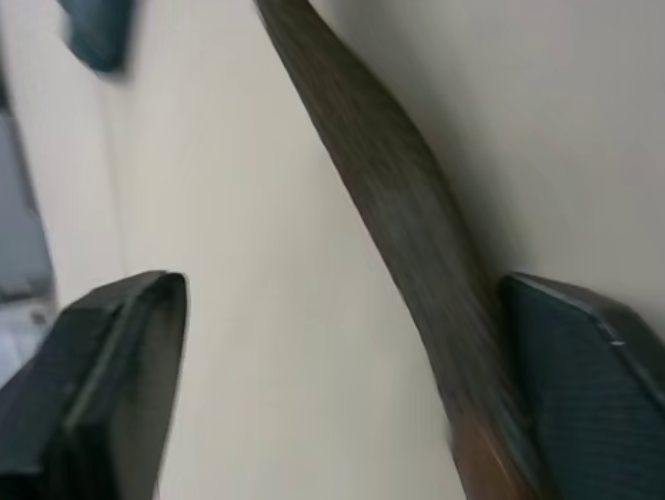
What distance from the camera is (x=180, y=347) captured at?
0.091 meters

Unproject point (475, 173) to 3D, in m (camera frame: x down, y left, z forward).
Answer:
(-0.014, -0.026, 0.101)

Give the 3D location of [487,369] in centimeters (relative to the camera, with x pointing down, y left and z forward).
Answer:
(1.7, -2.3, 8.3)

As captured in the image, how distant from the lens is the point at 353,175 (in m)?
0.094

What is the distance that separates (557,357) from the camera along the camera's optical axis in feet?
0.244

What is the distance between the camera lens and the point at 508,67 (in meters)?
0.091

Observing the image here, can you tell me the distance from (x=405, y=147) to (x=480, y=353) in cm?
3.4

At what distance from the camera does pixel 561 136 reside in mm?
87

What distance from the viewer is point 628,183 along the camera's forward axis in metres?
0.080

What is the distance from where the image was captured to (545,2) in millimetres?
83

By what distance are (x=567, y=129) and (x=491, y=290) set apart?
0.088 ft

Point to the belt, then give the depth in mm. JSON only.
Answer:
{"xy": [404, 210], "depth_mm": 89}

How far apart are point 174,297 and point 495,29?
0.066 m

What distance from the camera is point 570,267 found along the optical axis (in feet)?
0.295

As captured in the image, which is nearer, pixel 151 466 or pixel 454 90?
pixel 151 466

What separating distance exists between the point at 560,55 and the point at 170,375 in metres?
0.075

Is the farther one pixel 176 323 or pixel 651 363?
pixel 176 323
